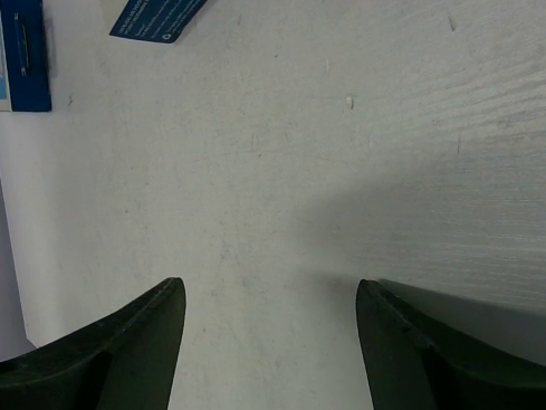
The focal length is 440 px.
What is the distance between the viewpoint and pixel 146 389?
0.346 feet

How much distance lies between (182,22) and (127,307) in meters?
0.156

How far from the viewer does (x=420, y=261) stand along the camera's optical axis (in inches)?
5.31

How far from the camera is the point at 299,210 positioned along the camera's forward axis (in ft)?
0.571

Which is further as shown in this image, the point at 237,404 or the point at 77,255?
the point at 77,255

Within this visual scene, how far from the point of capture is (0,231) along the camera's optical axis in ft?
2.344

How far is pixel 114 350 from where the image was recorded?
3.37 inches

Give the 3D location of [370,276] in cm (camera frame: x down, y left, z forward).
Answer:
(2.5, -3.3, 15.0)

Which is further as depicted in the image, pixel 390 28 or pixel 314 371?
pixel 314 371

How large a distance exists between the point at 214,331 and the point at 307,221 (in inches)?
3.90

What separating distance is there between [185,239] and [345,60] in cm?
14.0

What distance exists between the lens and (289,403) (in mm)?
192

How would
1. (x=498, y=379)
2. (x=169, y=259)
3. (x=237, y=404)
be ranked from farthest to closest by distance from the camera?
(x=169, y=259)
(x=237, y=404)
(x=498, y=379)

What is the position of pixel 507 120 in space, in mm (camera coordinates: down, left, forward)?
(-21, -59, 112)

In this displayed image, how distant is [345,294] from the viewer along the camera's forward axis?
0.160 metres

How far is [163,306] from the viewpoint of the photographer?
123mm

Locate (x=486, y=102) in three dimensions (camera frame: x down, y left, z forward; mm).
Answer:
(-27, -56, 116)

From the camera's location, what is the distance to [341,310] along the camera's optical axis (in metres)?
0.163

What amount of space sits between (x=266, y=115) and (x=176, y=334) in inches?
3.70

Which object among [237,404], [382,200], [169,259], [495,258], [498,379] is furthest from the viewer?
[169,259]

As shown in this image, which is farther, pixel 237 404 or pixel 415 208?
pixel 237 404

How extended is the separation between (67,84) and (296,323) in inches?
12.09

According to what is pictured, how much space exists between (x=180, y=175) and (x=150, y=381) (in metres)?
0.149
